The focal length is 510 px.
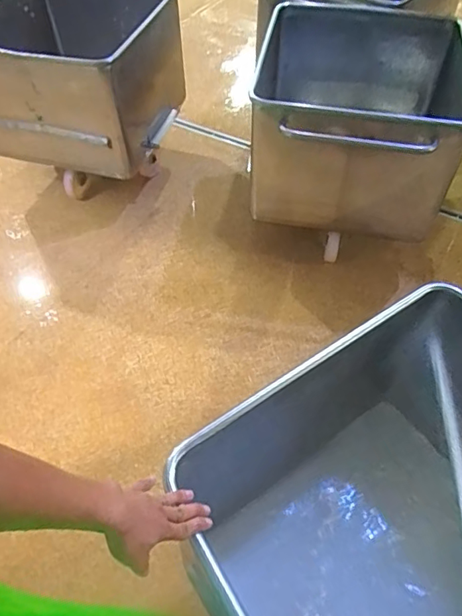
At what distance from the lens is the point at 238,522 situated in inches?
41.71

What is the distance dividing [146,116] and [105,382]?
1.14 meters

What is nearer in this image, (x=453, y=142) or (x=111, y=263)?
(x=453, y=142)

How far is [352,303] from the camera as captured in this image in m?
1.69

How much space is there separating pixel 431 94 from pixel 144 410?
1.43 metres

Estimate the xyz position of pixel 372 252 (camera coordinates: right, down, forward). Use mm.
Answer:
(531, -209, 1894)

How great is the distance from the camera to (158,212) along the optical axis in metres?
1.97

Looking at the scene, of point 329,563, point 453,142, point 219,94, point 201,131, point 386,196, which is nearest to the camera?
point 329,563

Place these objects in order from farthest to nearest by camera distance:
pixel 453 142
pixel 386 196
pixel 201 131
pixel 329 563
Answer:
1. pixel 201 131
2. pixel 386 196
3. pixel 453 142
4. pixel 329 563

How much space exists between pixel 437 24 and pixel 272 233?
900mm

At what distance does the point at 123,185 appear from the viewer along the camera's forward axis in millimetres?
2091

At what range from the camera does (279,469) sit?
1.10 meters

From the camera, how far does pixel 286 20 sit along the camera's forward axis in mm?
1659

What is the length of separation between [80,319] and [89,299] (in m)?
0.11

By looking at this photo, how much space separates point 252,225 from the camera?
6.290 ft

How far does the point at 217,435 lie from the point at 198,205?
1452mm

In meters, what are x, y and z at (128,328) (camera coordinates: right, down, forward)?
(-0.323, 0.064, 1.603)

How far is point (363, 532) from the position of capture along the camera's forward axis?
104.2cm

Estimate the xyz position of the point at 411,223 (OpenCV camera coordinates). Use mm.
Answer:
(587, -277, 1643)

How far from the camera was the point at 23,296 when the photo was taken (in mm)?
1684

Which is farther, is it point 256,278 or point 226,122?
point 226,122

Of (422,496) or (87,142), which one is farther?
(87,142)

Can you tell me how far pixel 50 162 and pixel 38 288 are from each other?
54.6cm
